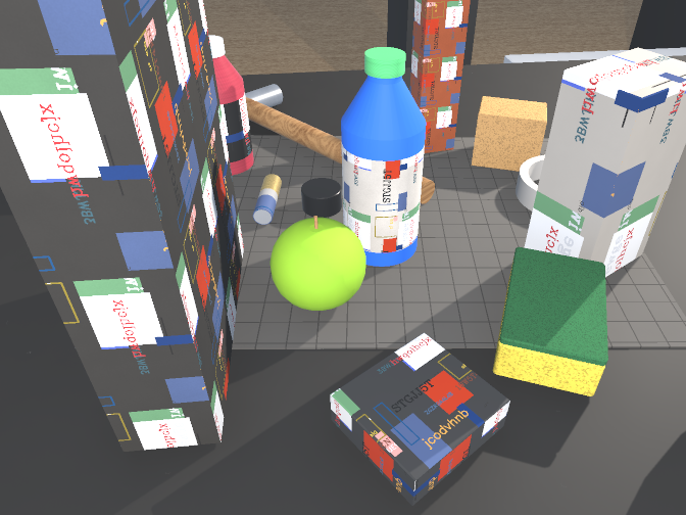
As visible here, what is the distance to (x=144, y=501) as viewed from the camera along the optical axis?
0.328m

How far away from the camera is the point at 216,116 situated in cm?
40.9

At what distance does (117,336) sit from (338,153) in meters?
0.372

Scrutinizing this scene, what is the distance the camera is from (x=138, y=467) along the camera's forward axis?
34.5cm

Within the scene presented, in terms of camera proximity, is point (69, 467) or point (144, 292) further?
point (69, 467)

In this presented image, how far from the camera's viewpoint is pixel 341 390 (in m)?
0.349

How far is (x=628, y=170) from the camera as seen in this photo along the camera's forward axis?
1.268 ft

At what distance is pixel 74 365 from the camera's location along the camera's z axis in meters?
0.410

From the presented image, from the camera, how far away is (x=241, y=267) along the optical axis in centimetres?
48.8

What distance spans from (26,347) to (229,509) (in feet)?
0.687

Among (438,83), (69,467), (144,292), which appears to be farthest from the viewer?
(438,83)

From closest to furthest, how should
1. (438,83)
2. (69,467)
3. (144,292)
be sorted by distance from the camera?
(144,292)
(69,467)
(438,83)

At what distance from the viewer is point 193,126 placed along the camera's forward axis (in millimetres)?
328

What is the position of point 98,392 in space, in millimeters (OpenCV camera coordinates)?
(-133, 74, 316)

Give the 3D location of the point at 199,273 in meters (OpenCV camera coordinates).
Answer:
(-0.080, 0.009, 0.321)

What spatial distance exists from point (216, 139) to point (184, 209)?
125mm

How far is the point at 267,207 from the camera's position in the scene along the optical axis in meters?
0.531

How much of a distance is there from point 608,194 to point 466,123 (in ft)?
1.144

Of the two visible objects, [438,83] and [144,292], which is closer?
[144,292]

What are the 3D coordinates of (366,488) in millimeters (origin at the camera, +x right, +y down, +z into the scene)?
(14, 136, 327)

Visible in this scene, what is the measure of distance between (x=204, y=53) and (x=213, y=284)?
0.501 ft

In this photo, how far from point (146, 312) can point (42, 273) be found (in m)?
0.048
